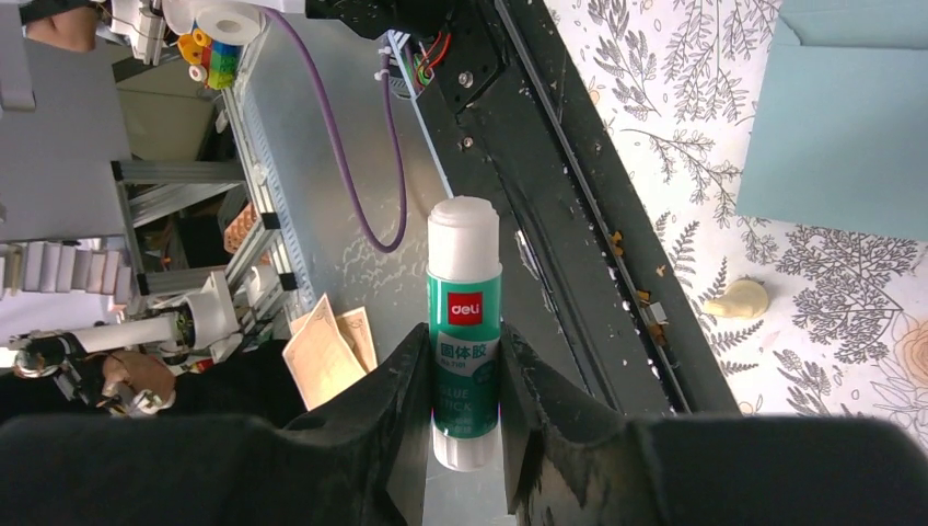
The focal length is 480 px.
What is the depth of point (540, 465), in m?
0.07
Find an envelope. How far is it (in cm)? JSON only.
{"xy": [836, 163], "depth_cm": 24.9}
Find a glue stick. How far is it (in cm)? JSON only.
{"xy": [465, 269], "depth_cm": 11.5}
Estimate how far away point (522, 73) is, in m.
0.39
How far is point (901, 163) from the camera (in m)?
0.23
